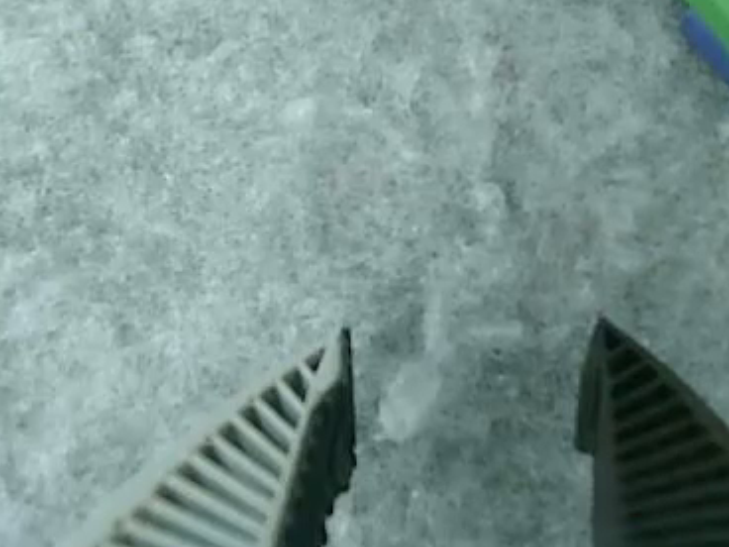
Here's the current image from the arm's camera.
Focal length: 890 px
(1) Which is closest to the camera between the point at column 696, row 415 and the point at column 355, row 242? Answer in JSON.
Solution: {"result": "point at column 696, row 415"}
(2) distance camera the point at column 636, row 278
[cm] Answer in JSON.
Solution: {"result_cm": 14.6}
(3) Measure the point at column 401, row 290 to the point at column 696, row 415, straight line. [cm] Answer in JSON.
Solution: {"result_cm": 5.8}
